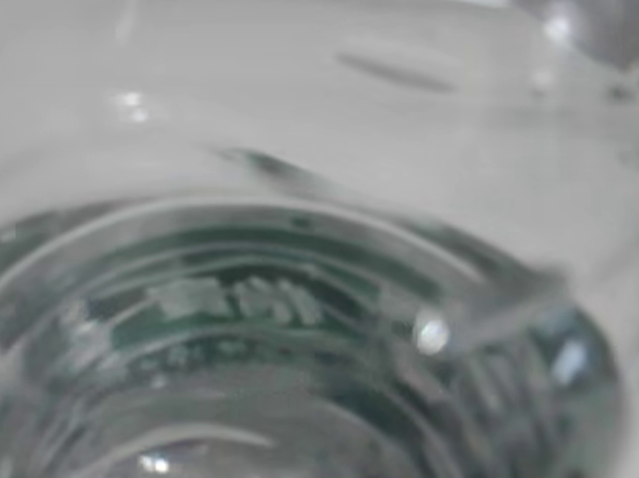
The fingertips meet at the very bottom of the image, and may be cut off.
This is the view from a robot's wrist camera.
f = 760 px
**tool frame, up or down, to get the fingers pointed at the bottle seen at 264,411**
Shift down.

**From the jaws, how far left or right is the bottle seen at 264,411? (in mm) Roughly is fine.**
9 mm to the right or so.

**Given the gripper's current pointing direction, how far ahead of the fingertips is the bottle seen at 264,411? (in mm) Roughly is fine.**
Roughly 64 mm.

